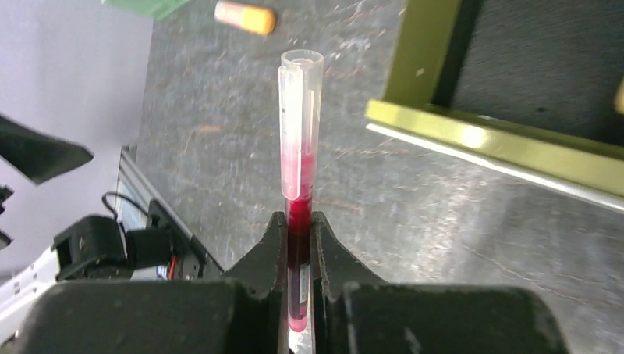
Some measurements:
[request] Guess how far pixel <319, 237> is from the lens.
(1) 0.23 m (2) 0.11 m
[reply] 2
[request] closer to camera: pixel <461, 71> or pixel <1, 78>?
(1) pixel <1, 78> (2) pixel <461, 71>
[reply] 2
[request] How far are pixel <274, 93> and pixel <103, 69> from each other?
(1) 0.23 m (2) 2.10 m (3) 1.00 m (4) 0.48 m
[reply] 4
